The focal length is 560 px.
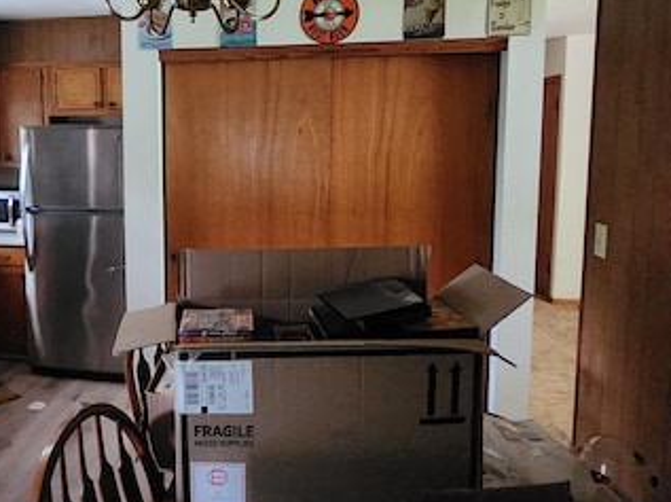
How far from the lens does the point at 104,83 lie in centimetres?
346

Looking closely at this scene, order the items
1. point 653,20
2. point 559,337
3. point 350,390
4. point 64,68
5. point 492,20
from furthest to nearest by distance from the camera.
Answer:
point 559,337, point 64,68, point 492,20, point 653,20, point 350,390

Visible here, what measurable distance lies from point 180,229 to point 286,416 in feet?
7.24

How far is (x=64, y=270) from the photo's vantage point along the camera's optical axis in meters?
3.26

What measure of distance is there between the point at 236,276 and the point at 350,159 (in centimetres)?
188

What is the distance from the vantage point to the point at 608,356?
2102mm

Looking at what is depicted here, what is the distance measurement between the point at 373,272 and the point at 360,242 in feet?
5.88

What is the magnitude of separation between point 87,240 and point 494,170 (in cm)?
233

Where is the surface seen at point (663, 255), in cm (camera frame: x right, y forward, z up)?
(86, 178, 1)

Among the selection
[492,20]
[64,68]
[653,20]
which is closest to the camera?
[653,20]

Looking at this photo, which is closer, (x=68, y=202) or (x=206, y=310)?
(x=206, y=310)

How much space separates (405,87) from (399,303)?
2.04 m

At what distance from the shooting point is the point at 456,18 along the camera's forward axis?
2.80 m

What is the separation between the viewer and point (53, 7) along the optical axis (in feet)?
10.1

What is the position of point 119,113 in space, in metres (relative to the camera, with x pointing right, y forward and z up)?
(-1.48, 3.53, 0.94)

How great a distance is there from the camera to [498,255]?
3.06m

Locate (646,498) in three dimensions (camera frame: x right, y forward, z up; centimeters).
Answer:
(82, 188, -66)

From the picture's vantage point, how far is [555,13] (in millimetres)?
4107

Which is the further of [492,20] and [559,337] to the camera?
[559,337]

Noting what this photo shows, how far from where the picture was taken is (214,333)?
3.43ft

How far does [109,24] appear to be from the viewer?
3.40m

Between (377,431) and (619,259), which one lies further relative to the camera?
(619,259)

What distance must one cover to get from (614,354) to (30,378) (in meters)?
3.17
